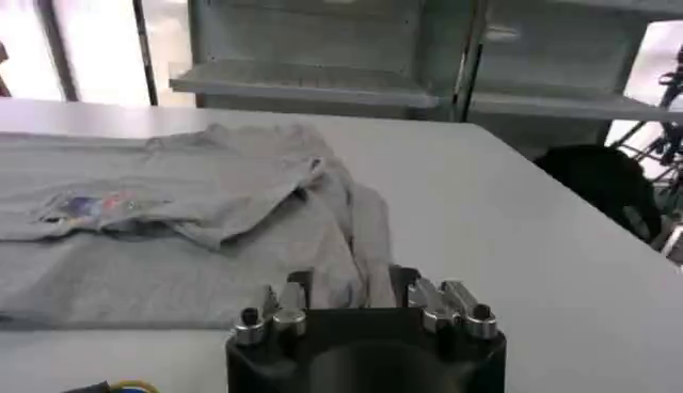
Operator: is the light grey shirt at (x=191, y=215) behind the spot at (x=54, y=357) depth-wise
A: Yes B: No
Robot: A
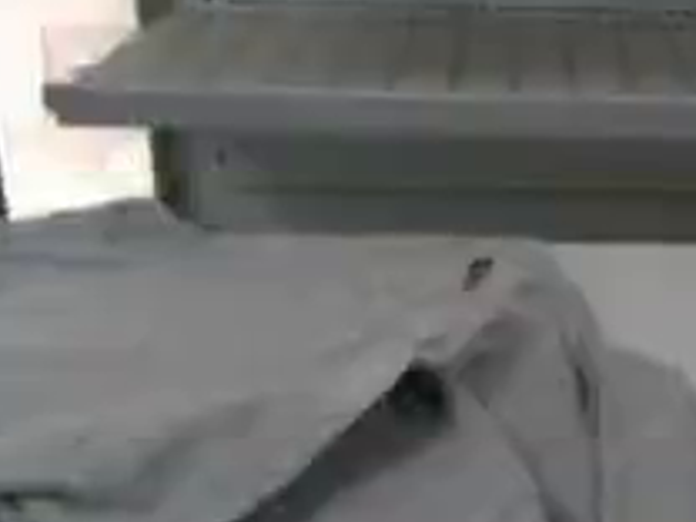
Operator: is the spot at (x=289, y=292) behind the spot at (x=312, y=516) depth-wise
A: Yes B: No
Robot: A
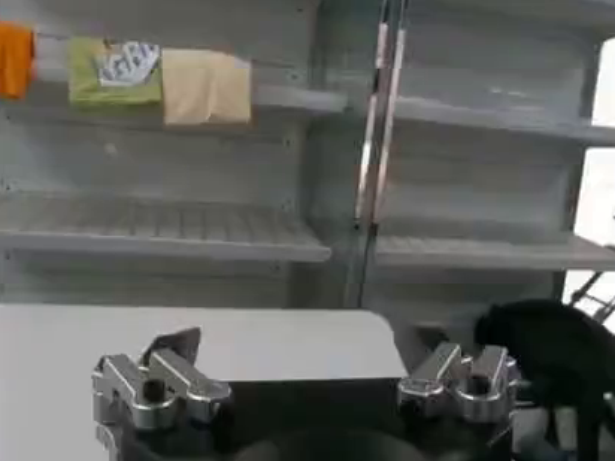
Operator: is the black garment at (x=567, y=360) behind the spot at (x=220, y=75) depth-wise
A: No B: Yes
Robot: B
